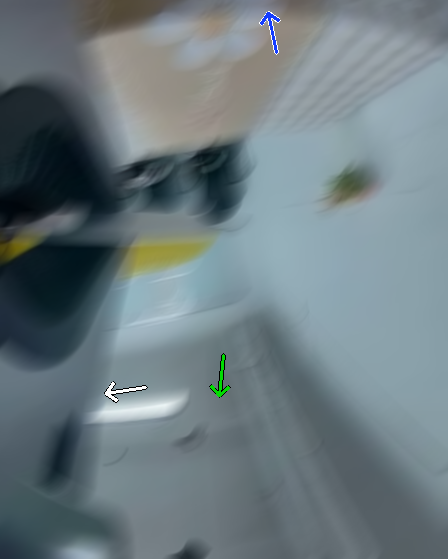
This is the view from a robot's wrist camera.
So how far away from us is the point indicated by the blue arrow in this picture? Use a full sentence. The point indicated by the blue arrow lies at roughly 0.5 ft from the camera.
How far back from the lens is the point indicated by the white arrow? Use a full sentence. By my estimate, the point indicated by the white arrow is 12.0 ft from the camera.
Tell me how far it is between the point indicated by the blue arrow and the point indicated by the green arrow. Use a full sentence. Measured point to point, the point indicated by the blue arrow and the point indicated by the green arrow are 11.8 ft apart.
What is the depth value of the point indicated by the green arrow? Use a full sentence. The camera sees the point indicated by the green arrow at a depth of 10.4 ft.
